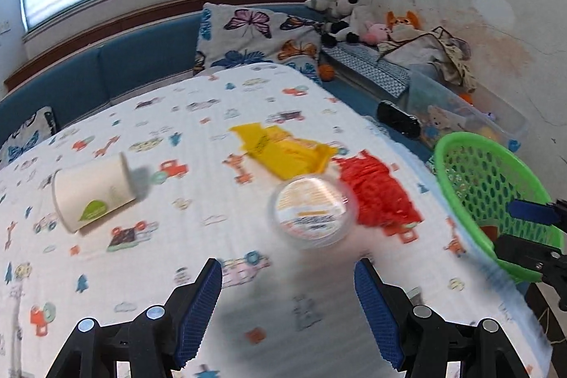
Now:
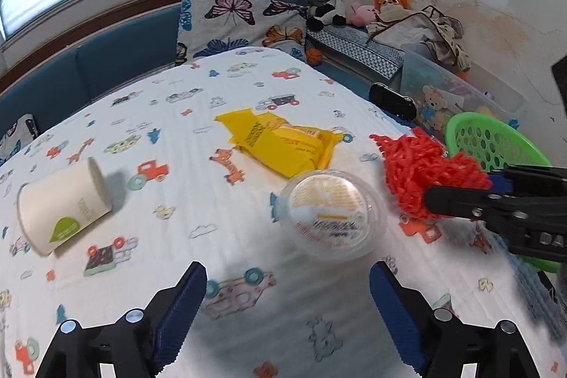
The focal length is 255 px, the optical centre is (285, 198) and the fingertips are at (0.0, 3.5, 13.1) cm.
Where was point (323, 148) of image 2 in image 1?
[319, 158]
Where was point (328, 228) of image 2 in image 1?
[308, 222]
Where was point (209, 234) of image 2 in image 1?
[219, 223]
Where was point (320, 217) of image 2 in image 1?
[301, 214]
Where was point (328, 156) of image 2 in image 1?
[323, 166]
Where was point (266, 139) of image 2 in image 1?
[271, 148]
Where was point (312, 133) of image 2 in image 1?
[311, 146]
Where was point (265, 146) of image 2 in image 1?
[271, 154]
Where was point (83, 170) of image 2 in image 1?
[116, 162]
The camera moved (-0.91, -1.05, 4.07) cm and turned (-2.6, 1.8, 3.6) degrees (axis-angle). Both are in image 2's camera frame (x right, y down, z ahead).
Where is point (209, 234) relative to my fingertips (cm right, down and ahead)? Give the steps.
Same point in image 1: (219, 223)
Lens distortion: small
Without the rotation = (219, 223) rotated by (2.6, -1.8, -3.6) degrees = (212, 216)
Parallax in y = 216 - 234 = -18 px
Pixels from centre = 216 - 198 = 18 px
Depth = (focal length * move down - pixels from centre * move ahead) / parallax = (255 * (-1.05) - 18 * 4.07) / (-18) = (-267.75 - 73.26) / (-18) = -341.01 / (-18) = 18.9 cm
Right of the camera ~ -5.9 cm
Down from the camera ~ 2.8 cm
Offset = (right, down, depth) - fingertips = (-5.9, 2.8, 18.9) - (0.0, 3.5, 13.1) = (-5.9, -0.7, 5.8) cm
Between the fingers? no
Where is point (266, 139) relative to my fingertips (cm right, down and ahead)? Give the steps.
Same point in image 1: (271, 148)
Lens distortion: small
Without the rotation = (271, 148) rotated by (2.6, -1.8, -3.6) degrees = (259, 137)
Parallax in x = 259 - 266 = -7 px, too small to triangulate
Estimated depth ~ 18.3 cm
Right of the camera ~ -1.4 cm
Down from the camera ~ -4.4 cm
Offset = (right, down, depth) - fingertips = (-1.4, -4.4, 18.3) - (0.0, 3.5, 13.1) = (-1.4, -7.9, 5.2) cm
Between the fingers? no
